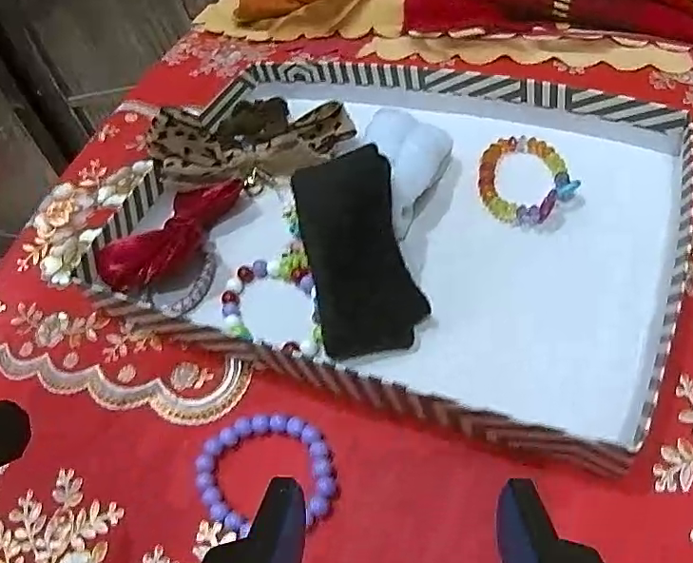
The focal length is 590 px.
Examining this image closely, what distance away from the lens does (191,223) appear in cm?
35.0

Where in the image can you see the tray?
(668, 281)

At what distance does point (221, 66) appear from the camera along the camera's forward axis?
54.7 cm

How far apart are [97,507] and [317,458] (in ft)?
0.418

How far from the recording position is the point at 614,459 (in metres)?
0.204

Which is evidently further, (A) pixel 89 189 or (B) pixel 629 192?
(A) pixel 89 189

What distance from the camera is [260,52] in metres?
0.541

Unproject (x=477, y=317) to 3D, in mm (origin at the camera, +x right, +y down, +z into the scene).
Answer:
(66, 17, 289)

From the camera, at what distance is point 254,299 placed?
0.331 metres

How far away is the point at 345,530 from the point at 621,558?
119 millimetres

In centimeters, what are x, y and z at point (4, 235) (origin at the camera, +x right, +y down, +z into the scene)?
(-113.6, -18.0, 171.0)

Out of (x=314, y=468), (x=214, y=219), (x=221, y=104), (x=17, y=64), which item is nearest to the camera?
(x=314, y=468)

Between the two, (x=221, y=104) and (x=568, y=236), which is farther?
(x=221, y=104)

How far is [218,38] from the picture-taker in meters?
0.588

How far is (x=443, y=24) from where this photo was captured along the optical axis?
1.553ft

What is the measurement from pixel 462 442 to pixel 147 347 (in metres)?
0.193

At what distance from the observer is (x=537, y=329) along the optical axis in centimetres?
27.6

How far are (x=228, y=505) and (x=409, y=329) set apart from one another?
0.393 ft
